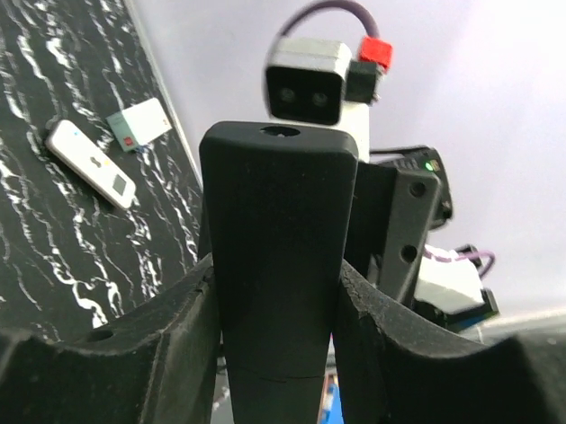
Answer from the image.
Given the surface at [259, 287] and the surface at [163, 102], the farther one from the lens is the surface at [163, 102].
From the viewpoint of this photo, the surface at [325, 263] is 0.115m away.
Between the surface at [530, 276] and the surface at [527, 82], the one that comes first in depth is the surface at [527, 82].
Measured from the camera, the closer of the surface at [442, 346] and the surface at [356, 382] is the surface at [442, 346].
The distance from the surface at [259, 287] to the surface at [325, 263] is 0.023m.
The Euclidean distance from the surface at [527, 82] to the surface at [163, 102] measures 0.657m.
